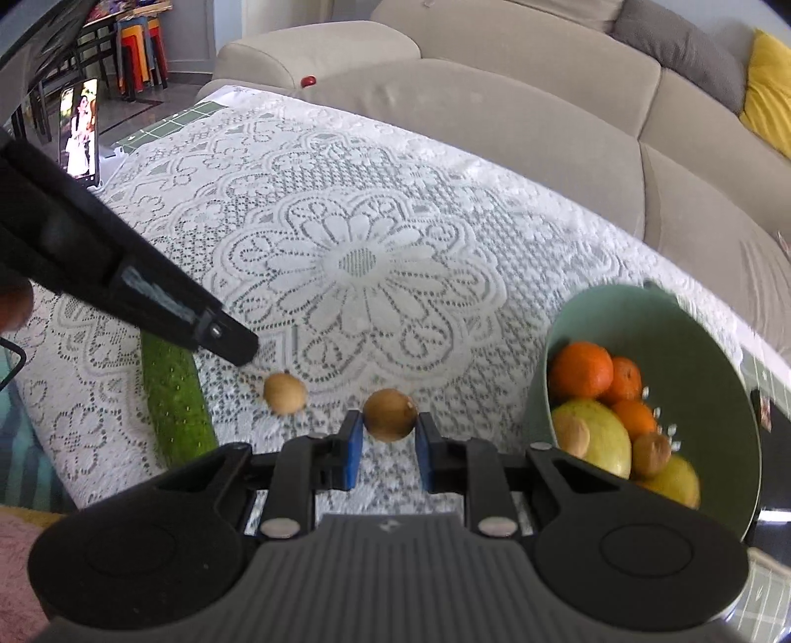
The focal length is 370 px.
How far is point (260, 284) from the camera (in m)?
0.297
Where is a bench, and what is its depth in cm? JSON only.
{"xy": [494, 123], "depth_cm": 58.2}
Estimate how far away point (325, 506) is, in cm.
20.2
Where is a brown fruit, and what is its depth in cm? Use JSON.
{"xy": [389, 413], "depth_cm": 14.3}
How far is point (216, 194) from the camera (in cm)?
36.6
